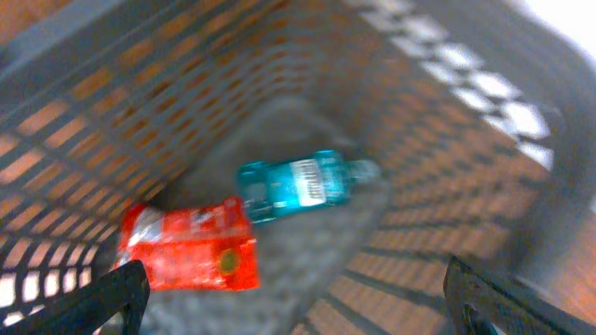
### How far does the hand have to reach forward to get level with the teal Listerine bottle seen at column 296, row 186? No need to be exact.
It's 25cm.

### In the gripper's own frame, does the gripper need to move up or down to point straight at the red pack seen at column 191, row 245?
In the end effector's frame, pointing straight at the red pack seen at column 191, row 245 requires the gripper to move down.

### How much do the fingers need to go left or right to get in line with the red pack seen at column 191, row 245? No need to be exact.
12cm to the left to line up with the red pack seen at column 191, row 245.

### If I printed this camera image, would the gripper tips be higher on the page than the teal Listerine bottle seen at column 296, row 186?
No.

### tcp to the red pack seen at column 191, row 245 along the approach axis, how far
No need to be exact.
20cm or so.

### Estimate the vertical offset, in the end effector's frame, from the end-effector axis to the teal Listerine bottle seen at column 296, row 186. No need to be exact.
In the tool frame, the vertical correction needed to align with the teal Listerine bottle seen at column 296, row 186 is 11cm down.

